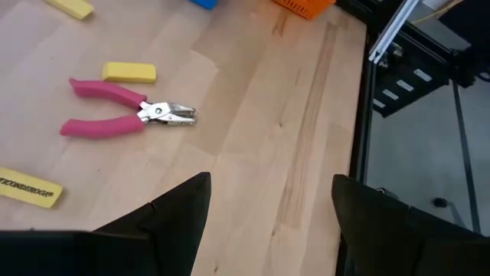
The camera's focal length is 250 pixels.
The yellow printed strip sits 9 inches from the camera.
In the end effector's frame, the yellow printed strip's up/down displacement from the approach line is 2 inches down.
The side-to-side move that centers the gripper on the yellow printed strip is 8 inches to the left.
